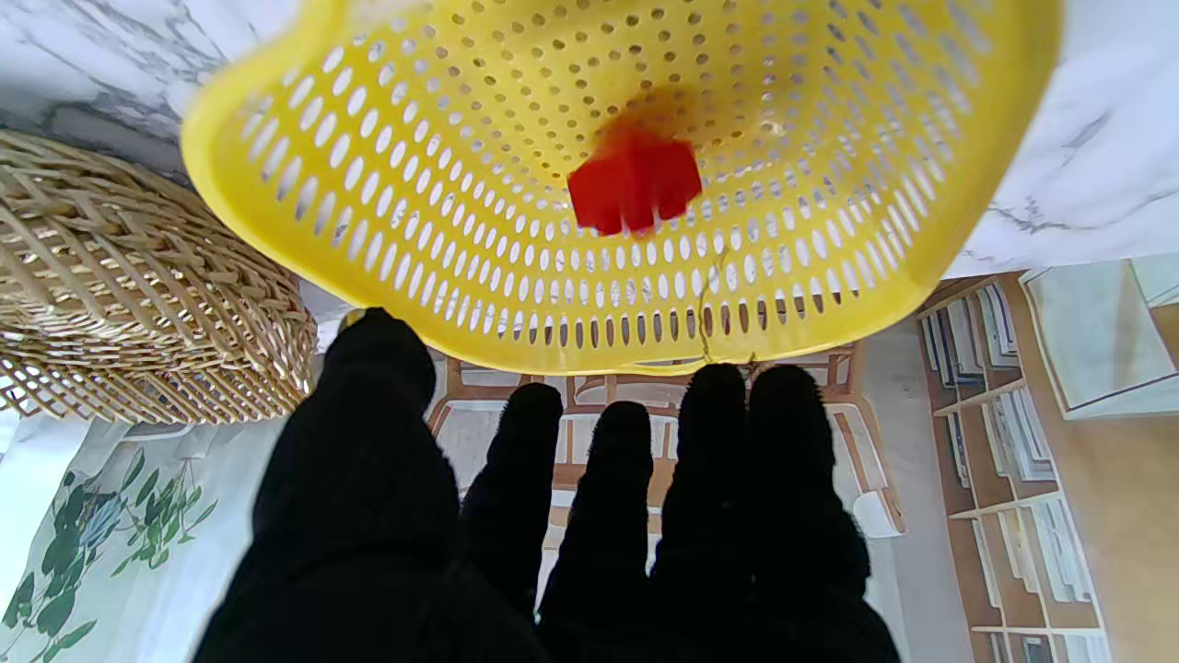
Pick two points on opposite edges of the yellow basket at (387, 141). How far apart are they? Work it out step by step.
True size ≈ 16.0 cm
Edges: (197, 186), (995, 186)
Size in the image = 995 − 197 = 798 px
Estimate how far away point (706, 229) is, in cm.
19.6
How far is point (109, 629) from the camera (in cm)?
67.9
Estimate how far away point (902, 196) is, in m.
0.131
